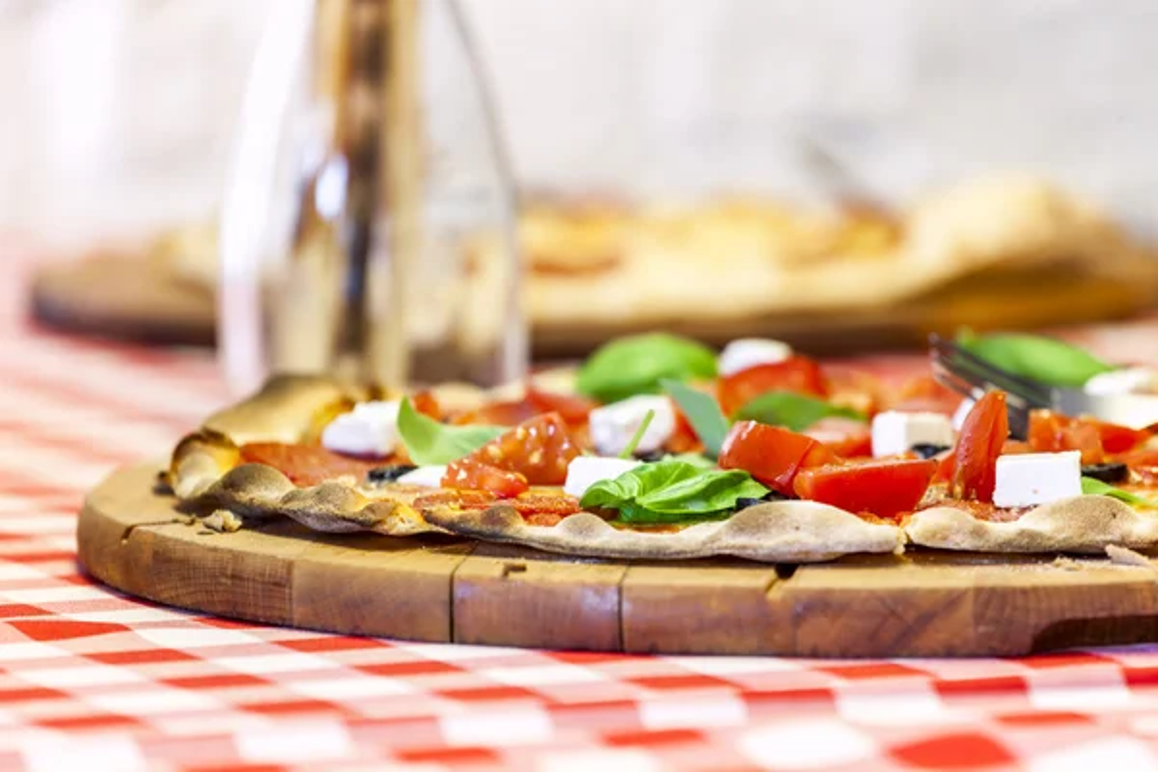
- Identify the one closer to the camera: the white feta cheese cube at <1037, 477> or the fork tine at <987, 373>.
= white feta cheese cube
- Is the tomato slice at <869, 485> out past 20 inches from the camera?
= yep
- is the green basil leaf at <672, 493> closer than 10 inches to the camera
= nope
